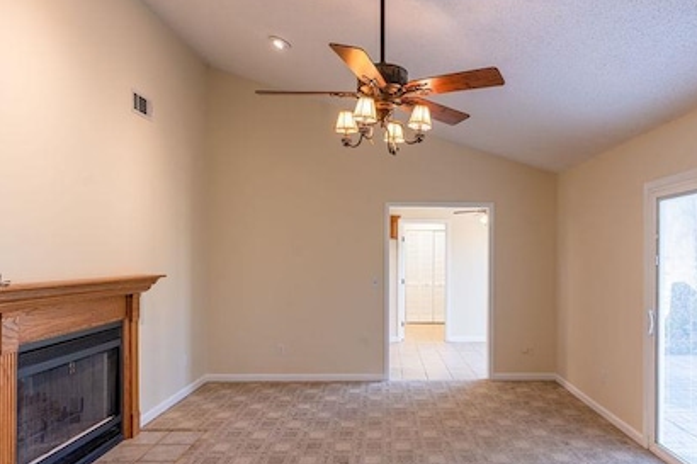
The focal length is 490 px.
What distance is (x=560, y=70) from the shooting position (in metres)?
3.10

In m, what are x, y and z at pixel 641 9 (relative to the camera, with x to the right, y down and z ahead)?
(1.40, -1.06, 2.25)

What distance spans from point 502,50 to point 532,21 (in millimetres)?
436

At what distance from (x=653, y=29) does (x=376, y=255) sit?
385 cm

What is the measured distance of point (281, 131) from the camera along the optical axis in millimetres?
5918

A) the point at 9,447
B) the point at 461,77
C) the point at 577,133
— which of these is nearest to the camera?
the point at 461,77

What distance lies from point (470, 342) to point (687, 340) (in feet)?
17.4

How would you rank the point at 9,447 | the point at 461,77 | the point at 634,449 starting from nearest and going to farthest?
the point at 461,77 → the point at 9,447 → the point at 634,449

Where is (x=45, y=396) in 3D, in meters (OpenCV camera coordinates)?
(-1.90, 1.06, 3.34)

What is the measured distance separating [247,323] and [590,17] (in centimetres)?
469

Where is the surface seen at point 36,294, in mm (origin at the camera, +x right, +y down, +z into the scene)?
(-1748, 365, 3013)

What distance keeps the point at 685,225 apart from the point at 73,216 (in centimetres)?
423

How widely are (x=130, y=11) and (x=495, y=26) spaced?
3095 millimetres

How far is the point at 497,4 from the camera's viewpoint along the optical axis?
103 inches

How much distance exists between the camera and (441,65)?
366 centimetres

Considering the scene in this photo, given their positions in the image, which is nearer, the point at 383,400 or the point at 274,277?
the point at 383,400

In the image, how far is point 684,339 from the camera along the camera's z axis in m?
3.21

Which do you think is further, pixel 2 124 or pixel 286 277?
pixel 286 277

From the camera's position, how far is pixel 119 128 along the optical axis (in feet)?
13.8

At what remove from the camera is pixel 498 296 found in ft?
18.6

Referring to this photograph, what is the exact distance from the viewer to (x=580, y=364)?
4.88 metres

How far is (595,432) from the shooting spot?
152 inches

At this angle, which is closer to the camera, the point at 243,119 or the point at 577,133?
the point at 577,133
